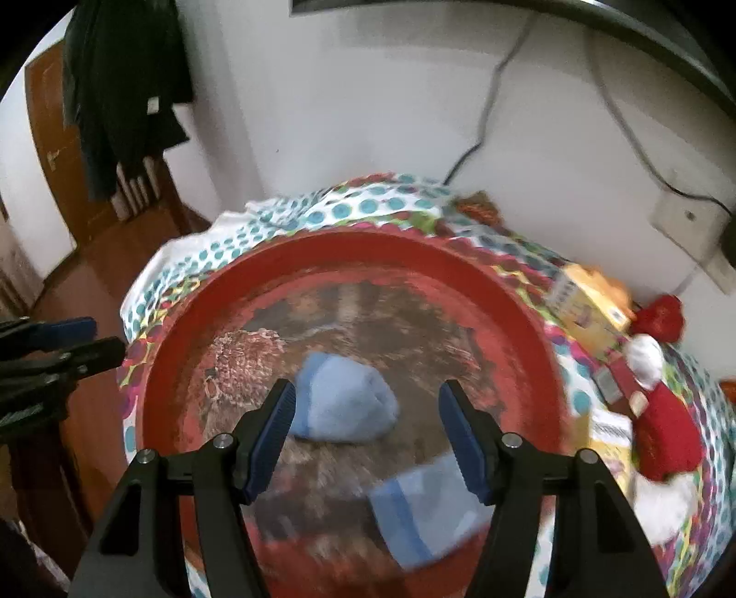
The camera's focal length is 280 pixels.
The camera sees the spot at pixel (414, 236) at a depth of 0.271 m.
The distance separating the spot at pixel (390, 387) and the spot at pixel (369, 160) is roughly 0.397 m.
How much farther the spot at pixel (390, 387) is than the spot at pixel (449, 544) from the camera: 0.099 m.
